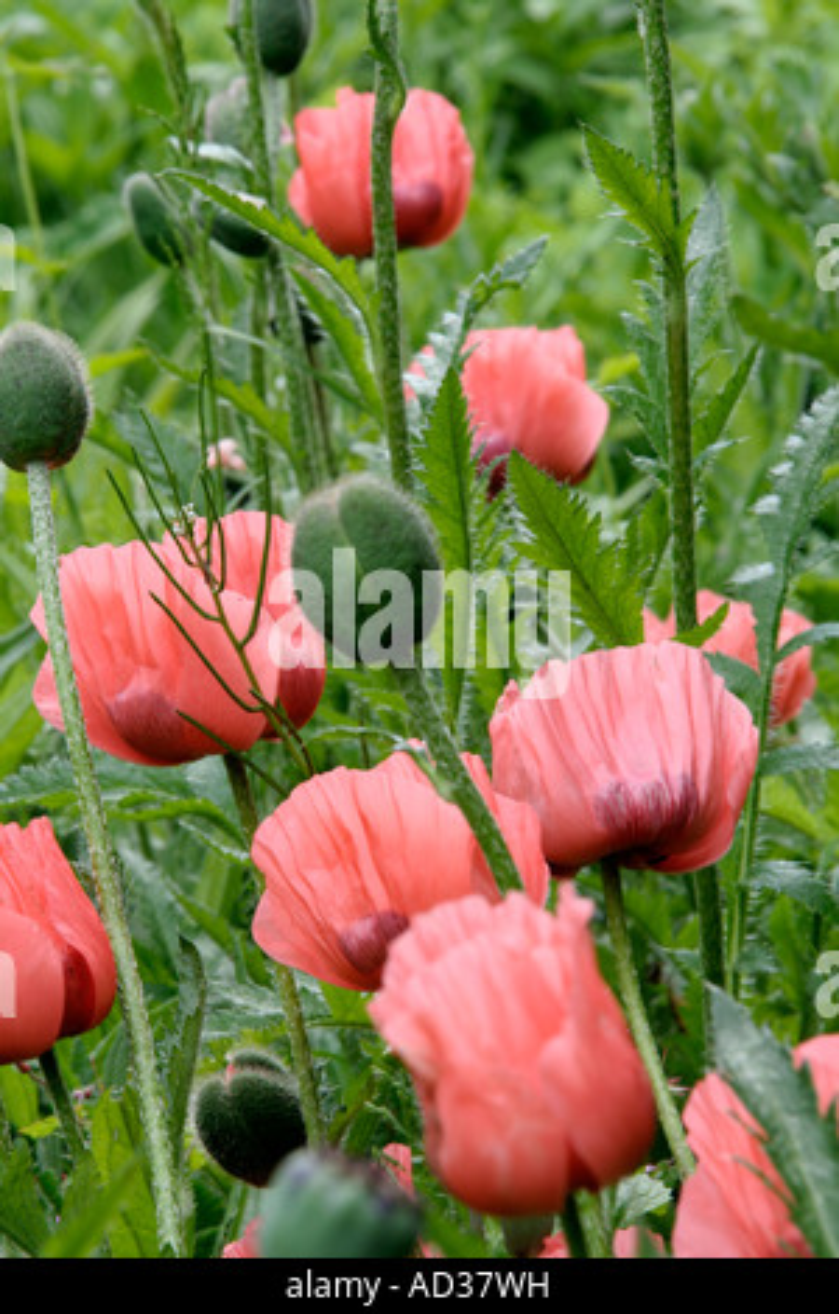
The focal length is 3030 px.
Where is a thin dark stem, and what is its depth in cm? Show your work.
Location: (281, 968)
Edge pixels: (233, 753), (320, 1142)
Apparent size = sqrt((320 - 233)^2 + (1142 - 753)^2) = 399 px
Physical size ≈ 8.1 cm
Depth = focal length * physical size / apparent size = 3030 * 8.1 / 399 = 61.5 cm
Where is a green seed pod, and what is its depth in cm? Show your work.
Location: (367, 568)
Edge pixels: (342, 479), (392, 663)
Apparent size = sqrt((392 - 342)^2 + (663 - 479)^2) = 191 px
Physical size ≈ 3.3 cm
Depth = focal length * physical size / apparent size = 3030 * 3.3 / 191 = 52.4 cm
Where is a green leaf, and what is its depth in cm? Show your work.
Location: (185, 1038)
Edge pixels: (174, 1144), (194, 946)
Apparent size = sqrt((194 - 174)^2 + (1144 - 946)^2) = 199 px
Physical size ≈ 4.0 cm
Depth = focal length * physical size / apparent size = 3030 * 4.0 / 199 = 60.9 cm
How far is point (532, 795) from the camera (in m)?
0.57
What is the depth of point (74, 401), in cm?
62.4
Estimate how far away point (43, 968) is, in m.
0.58
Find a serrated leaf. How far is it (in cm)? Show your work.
Location: (580, 554)
Edge pixels: (513, 454), (639, 641)
Apparent size = sqrt((639 - 513)^2 + (641 - 454)^2) = 225 px
Physical size ≈ 4.8 cm
Depth = focal length * physical size / apparent size = 3030 * 4.8 / 225 = 64.6 cm
